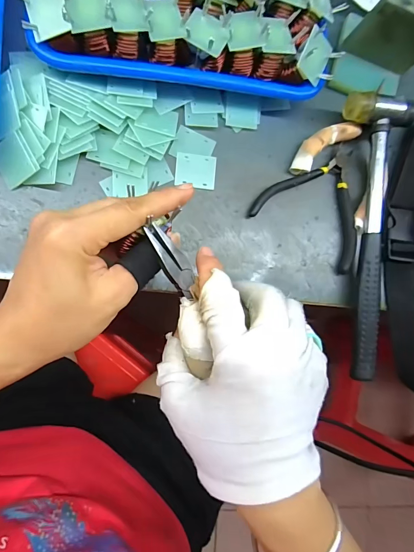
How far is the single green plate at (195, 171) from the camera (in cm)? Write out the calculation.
Edges: (175, 169), (215, 173)
Physical size ≈ 3.5 cm
Size in the image = √((215 − 175)² + (173 − 169)²) = 40 px
Focal length ≈ 340 px
Distance from the camera = focal length × physical size ÷ size in the image = 340 × 3.5 ÷ 40 = 29.8 cm
